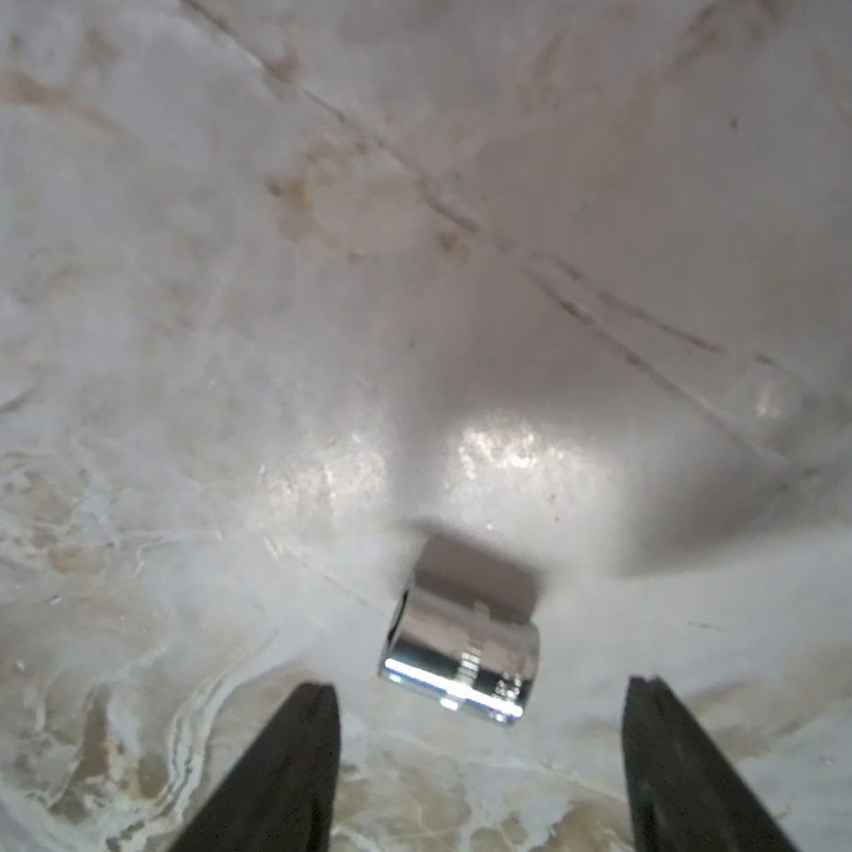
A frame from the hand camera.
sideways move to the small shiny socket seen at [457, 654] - left 0.5 centimetres
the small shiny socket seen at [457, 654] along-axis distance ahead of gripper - 0.8 centimetres
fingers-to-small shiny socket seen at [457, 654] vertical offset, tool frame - up 0.3 centimetres
